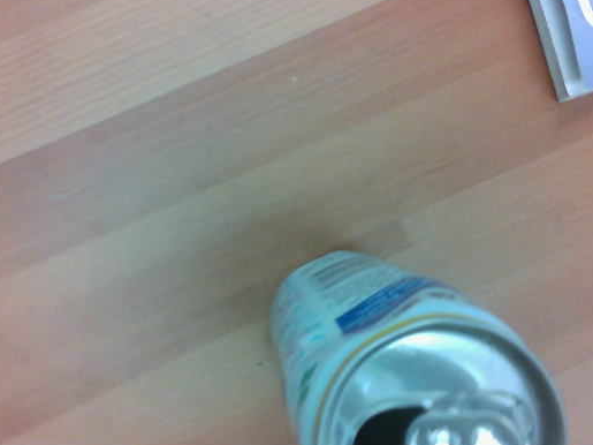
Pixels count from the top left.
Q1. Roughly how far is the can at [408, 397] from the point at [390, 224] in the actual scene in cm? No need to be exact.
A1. ~15 centimeters

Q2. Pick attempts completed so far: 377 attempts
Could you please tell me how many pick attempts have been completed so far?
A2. So far, 377 pick attempts have been completed.

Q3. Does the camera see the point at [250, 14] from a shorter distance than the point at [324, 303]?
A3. no

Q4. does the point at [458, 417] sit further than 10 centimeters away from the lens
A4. yes

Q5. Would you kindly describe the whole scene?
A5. A pale drink can with a silver top and a blue patch on its side stands on a light brown, wood-look surface near the bottom of the view. Part of a silver-grey object with a straight edge shows in the top right corner. The rest of the surface is mostly clear.

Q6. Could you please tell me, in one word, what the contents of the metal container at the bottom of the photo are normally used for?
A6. Drinking

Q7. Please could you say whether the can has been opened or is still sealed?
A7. Opened

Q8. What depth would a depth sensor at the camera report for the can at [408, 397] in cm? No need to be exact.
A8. ~15 centimeters

